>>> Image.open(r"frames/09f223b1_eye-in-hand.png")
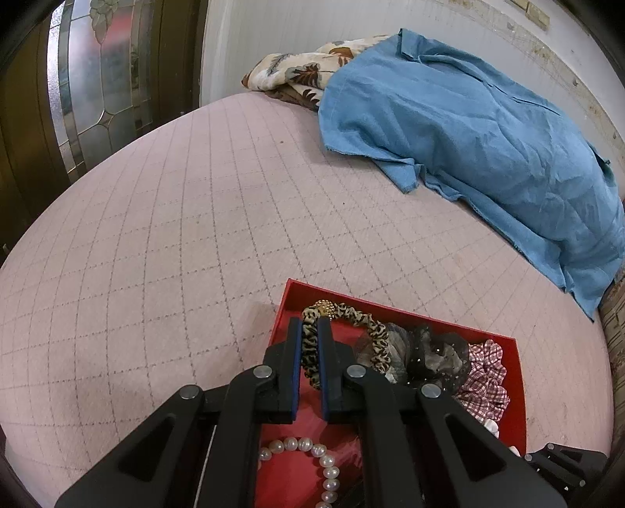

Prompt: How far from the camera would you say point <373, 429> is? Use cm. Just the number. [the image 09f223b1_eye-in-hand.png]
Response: 5.1

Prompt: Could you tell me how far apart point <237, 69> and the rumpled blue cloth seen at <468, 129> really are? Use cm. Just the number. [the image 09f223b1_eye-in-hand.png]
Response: 84.0

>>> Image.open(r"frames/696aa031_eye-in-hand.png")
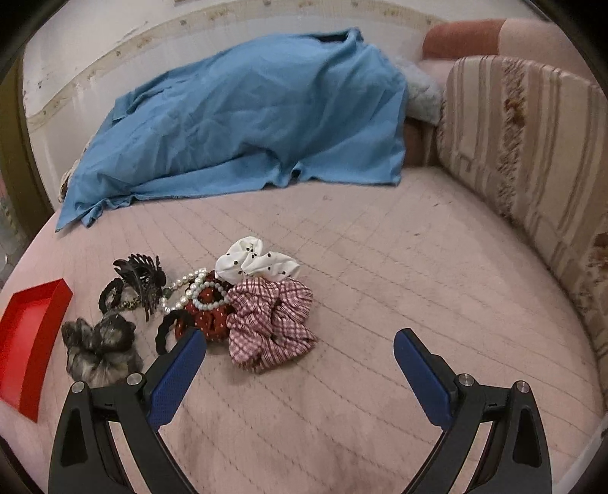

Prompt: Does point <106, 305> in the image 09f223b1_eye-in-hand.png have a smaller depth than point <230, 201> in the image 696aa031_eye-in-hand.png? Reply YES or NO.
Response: YES

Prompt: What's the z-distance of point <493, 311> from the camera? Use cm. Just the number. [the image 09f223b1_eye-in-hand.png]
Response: 23.5

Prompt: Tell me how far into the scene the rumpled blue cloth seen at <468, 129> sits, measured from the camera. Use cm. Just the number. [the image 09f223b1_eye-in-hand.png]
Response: 32.3

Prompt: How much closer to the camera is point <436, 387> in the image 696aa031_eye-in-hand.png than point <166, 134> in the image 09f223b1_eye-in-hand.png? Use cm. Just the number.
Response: 27.0

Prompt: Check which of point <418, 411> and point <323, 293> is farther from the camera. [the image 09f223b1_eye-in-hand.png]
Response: point <323, 293>

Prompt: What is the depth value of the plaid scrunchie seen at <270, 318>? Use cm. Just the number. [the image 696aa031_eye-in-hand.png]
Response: 19.3

